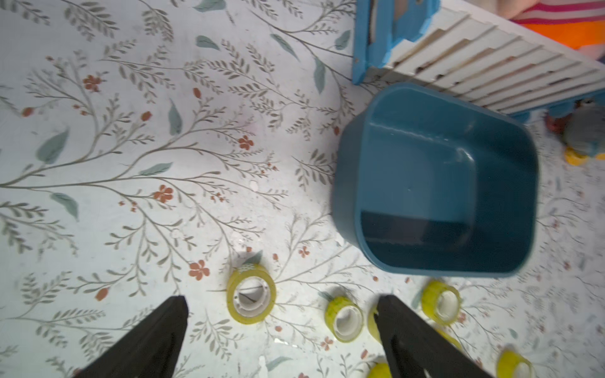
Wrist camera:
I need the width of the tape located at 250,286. 46 mm
